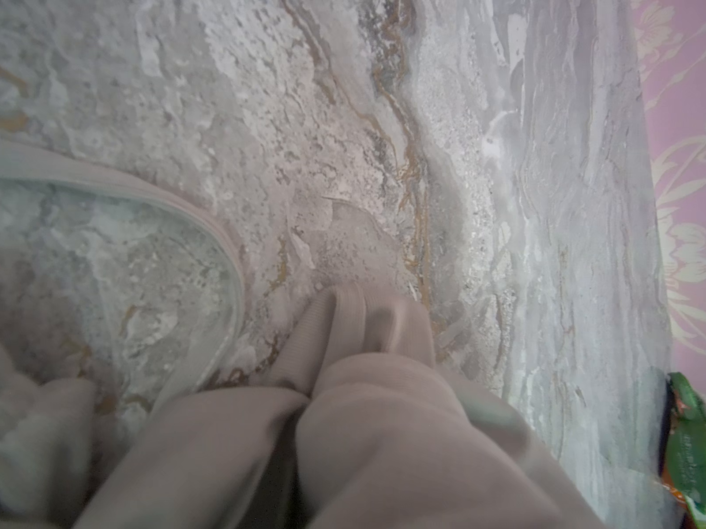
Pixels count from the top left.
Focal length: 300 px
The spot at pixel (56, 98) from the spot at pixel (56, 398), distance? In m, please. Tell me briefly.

roughly 0.070 meters

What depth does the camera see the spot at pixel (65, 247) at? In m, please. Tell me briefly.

0.070 meters from the camera.

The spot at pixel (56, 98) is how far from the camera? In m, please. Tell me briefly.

Its depth is about 0.068 meters.

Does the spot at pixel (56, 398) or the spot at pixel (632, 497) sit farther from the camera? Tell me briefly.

That's the spot at pixel (632, 497).

